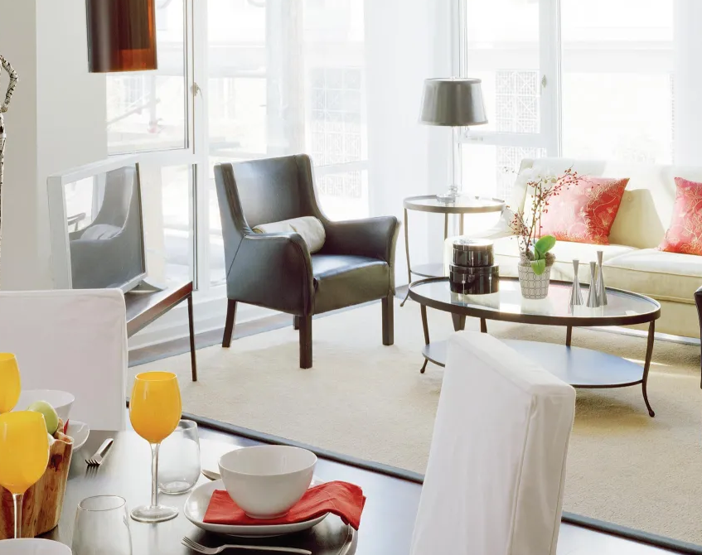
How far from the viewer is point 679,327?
5746 mm

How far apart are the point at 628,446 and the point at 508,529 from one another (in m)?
2.98

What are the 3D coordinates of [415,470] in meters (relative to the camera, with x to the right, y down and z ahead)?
(0.24, 0.71, 4.38)

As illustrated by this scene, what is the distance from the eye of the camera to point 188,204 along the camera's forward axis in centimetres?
685

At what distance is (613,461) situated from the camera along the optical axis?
4.44 meters

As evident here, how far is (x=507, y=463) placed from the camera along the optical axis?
179 cm

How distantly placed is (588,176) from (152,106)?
96.3 inches

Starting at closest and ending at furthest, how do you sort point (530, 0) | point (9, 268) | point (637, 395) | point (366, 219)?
point (9, 268) → point (637, 395) → point (366, 219) → point (530, 0)

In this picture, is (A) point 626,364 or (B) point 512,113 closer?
(A) point 626,364

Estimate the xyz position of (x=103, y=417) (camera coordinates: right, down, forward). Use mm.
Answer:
(-537, 306, 2648)

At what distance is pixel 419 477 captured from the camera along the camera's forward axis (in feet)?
14.1

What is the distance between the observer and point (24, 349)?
104 inches

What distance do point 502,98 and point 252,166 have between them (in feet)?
7.47

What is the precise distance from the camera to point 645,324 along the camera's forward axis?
5733mm

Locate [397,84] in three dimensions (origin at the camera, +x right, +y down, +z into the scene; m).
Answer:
(0.30, -1.24, 7.83)

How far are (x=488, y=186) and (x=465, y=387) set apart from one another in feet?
20.5

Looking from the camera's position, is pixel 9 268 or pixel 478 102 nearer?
pixel 9 268

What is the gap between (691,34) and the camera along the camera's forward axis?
6.88 m

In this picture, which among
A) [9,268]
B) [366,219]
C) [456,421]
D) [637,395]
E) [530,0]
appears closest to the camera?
[456,421]

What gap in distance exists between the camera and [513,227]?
5993 millimetres

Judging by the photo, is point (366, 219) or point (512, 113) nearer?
point (366, 219)

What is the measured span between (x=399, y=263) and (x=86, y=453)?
5.93 m

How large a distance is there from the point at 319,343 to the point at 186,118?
1.46 m
